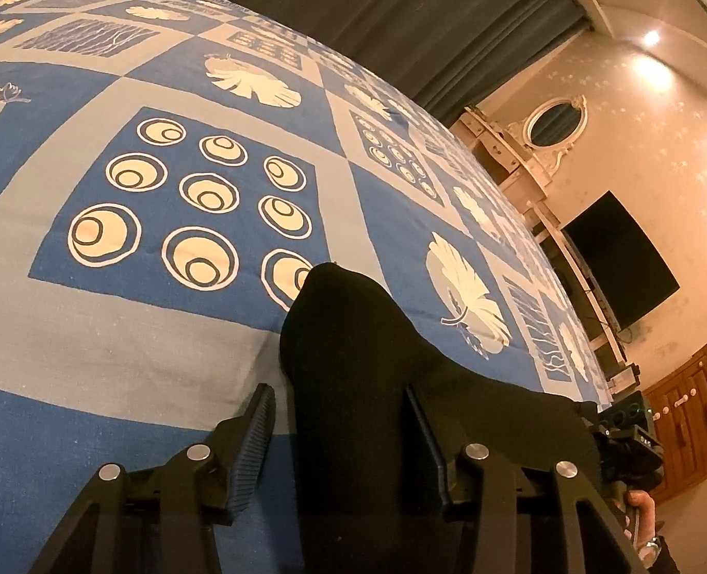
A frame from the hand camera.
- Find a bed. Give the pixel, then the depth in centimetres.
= [129, 327], 8.8 cm
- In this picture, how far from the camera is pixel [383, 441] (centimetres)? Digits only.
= 9.1
